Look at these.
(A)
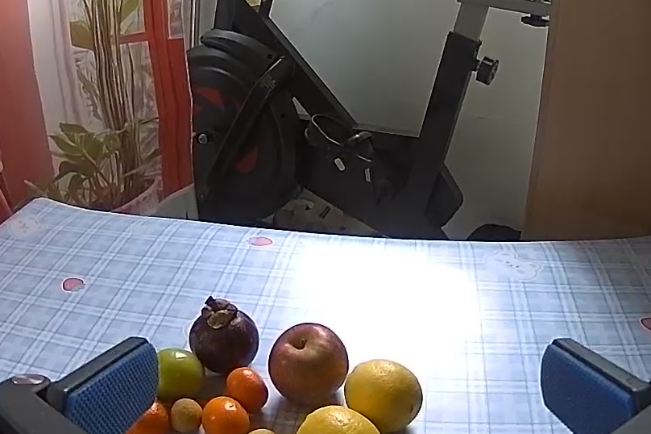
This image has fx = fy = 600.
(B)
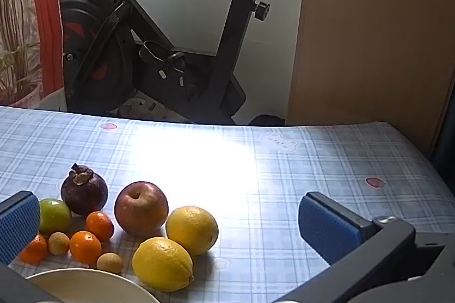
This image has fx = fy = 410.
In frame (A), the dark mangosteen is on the left.
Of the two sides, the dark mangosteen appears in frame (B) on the left.
